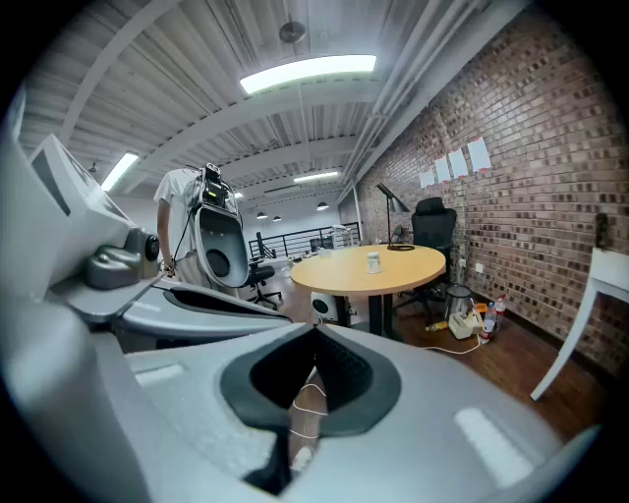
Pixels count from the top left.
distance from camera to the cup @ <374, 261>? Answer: About 2.2 feet.
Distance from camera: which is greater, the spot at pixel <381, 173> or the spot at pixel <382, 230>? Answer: The spot at pixel <382, 230>, by depth.
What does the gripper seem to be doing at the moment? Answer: Not clear; it isn't holding anything
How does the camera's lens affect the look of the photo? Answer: Wide fisheye distortion with dark corners
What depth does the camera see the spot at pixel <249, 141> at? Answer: Estimated at 8.4 feet.
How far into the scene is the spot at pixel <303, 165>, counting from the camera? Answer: Maybe 13.2 feet.
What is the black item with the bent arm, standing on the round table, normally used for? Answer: It looks like a desk lamp, which is used to light up a work area.
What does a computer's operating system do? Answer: It manages the computer's hardware and lets other programs run on it.
